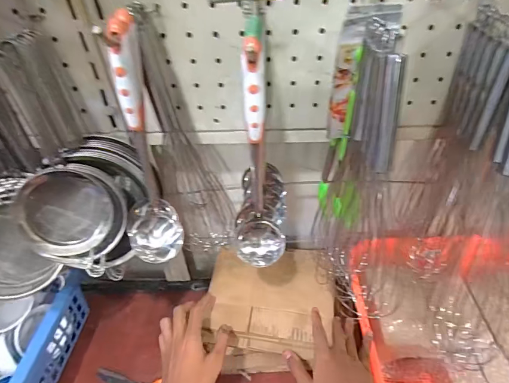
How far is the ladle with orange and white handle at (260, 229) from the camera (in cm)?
34.8
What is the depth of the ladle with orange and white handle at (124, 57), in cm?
35.3
